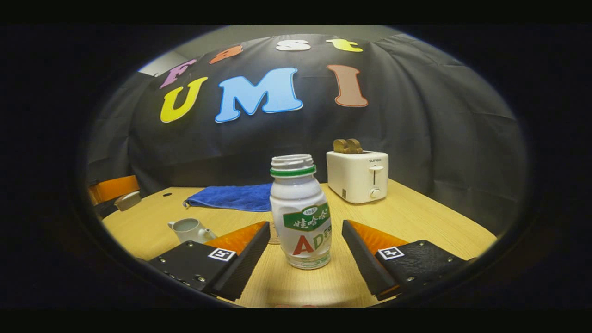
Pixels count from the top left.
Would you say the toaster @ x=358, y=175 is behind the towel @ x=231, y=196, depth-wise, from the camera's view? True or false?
false
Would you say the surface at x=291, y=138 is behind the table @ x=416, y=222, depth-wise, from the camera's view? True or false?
true
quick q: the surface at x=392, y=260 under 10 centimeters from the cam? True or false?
true
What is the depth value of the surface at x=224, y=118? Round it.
I'd estimate 53 centimeters.
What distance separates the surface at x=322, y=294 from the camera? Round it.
Somewhere near 12 centimeters.
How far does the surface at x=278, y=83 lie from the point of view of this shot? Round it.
It's 47 centimeters away.
